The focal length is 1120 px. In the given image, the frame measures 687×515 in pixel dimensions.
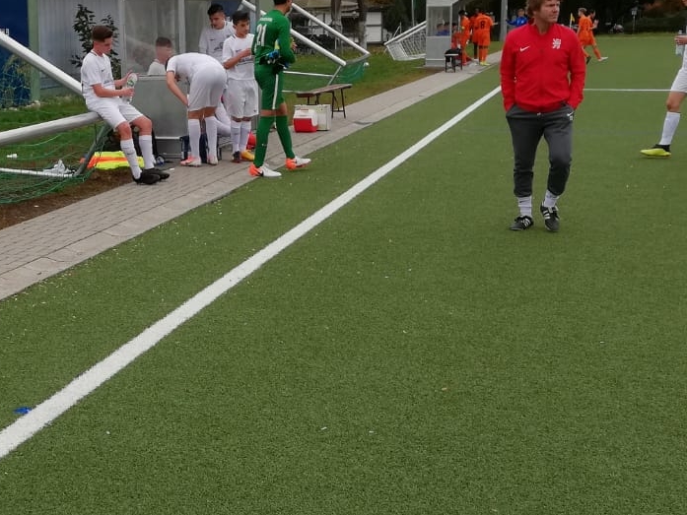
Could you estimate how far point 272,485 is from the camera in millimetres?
4109

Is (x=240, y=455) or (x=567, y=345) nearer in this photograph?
(x=240, y=455)

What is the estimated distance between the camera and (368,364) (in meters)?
5.52

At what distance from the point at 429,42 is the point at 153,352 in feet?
101

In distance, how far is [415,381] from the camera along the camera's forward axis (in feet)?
17.3

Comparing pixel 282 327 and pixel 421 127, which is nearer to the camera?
pixel 282 327

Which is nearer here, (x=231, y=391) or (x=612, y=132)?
(x=231, y=391)

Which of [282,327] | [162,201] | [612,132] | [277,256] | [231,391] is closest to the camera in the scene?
[231,391]

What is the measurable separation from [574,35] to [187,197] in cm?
393

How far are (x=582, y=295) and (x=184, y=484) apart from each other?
3.52 metres

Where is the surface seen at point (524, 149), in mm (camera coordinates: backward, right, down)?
(-9029, 1411, -863)

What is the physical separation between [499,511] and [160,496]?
1157 mm

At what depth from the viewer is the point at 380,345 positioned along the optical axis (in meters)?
5.85

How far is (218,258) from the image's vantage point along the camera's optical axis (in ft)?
26.0

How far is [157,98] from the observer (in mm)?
12990

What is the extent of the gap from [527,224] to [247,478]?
5328 millimetres

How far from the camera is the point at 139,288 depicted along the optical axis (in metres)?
7.03

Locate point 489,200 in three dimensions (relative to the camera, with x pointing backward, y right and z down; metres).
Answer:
(-10.48, 1.31, -0.53)

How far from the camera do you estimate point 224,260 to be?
785 cm

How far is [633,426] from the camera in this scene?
15.7ft

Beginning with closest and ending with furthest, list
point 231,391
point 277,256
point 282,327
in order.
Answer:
point 231,391 < point 282,327 < point 277,256

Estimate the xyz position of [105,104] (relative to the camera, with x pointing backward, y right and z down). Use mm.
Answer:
(-11606, -2509, -1612)

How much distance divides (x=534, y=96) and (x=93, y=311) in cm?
412
